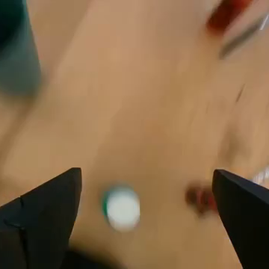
[INFO] measured fingertip distance to the pale cap at pixel (122, 208): 9.0 cm
